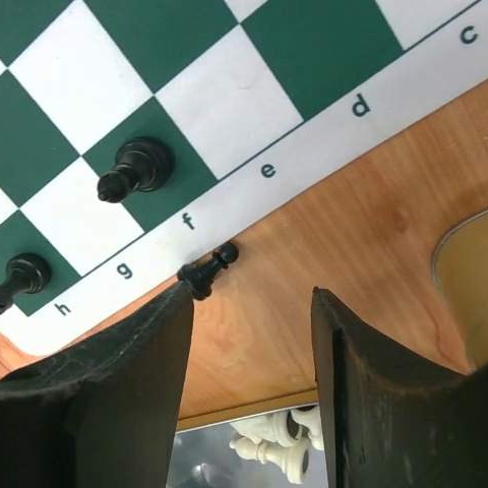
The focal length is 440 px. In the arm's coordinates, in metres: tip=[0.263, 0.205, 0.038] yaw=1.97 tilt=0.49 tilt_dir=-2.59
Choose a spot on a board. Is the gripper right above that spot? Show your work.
Board: pixel (0, 92)
Where the gripper would land: (257, 263)
Gap right in the picture ≈ -0.091 m
Gap up in the picture ≈ 0.065 m
Picture right, in the arm's axes = (cos(yaw), sin(yaw)) = (cos(1.97), sin(1.97)) = (-0.389, 0.921)
Picture up, in the arm's axes = (-sin(yaw), cos(yaw)) = (-0.921, -0.389)
Move = gap right * picture right + gap up * picture up = -0.091 * (-0.389, 0.921) + 0.065 * (-0.921, -0.389) = (-0.024, -0.109) m
New position = tip + move = (0.263, 0.205) + (-0.024, -0.109) = (0.239, 0.096) m
Distance to move = sqrt((-0.024)^2 + (-0.109)^2) = 0.112 m
Lined up (within 0.02 m)? 0.112 >= 0.02, so no
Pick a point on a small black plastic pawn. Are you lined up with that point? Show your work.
Small black plastic pawn: pixel (197, 273)
Where the gripper would land: (257, 263)
Gap right in the picture ≈ -0.022 m
Gap up in the picture ≈ -0.001 m
Picture right, in the arm's axes = (cos(yaw), sin(yaw)) = (cos(1.97), sin(1.97)) = (-0.389, 0.921)
Picture up, in the arm's axes = (-sin(yaw), cos(yaw)) = (-0.921, -0.389)
Move = gap right * picture right + gap up * picture up = -0.022 * (-0.389, 0.921) + (-0.001) * (-0.921, -0.389) = (0.009, -0.020) m
New position = tip + move = (0.263, 0.205) + (0.009, -0.020) = (0.272, 0.185) m
Distance to move = sqrt(0.009^2 + (-0.020)^2) = 0.022 m
Lined up (within 0.02 m)? 0.022 >= 0.02, so no
